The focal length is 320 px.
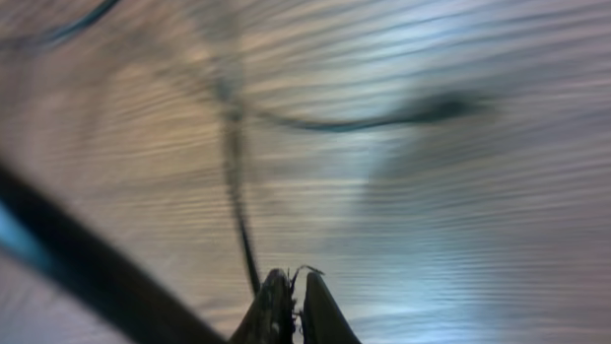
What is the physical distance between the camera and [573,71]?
126 mm

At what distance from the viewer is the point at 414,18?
142mm

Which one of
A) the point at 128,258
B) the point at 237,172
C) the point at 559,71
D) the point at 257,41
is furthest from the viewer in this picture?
the point at 128,258

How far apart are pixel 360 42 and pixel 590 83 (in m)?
0.094

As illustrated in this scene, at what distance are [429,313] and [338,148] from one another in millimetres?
100

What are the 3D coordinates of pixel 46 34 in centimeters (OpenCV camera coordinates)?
(-18.7, -9.9, 22.7)

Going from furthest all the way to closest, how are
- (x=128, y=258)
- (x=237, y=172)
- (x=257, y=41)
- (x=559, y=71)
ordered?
1. (x=128, y=258)
2. (x=237, y=172)
3. (x=257, y=41)
4. (x=559, y=71)

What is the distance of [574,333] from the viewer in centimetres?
14.7

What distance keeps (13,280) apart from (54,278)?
0.239 ft

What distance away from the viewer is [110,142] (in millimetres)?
227

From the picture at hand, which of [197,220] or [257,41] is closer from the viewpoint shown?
[257,41]

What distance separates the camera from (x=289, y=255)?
0.193 m

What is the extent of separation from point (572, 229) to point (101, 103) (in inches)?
11.08

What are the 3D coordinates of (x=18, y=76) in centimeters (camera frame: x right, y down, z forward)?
(-22.8, -7.6, 24.9)

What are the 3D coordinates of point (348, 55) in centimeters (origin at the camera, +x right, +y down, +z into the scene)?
(2.1, -5.7, 15.6)

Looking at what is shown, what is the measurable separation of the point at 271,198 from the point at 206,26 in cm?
10.5

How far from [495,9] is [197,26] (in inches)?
5.91

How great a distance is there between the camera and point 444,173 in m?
0.152

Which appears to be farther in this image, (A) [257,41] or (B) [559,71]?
(A) [257,41]

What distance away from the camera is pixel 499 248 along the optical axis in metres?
0.150

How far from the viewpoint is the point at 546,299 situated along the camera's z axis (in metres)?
0.148

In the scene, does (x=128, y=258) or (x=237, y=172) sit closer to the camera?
(x=237, y=172)

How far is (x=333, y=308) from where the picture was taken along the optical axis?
70 millimetres
